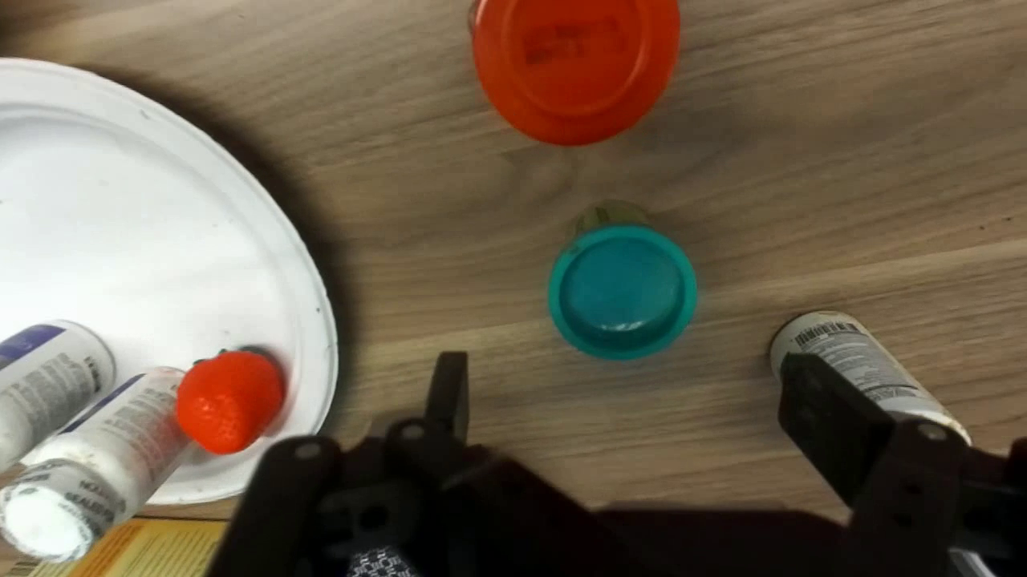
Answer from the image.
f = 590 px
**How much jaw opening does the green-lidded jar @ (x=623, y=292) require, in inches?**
2.0 in

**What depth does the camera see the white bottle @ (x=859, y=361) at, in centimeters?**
21.7 cm

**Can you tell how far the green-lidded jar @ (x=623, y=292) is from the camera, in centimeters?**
20.8 cm

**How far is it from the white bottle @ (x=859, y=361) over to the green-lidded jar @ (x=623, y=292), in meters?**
0.093 m

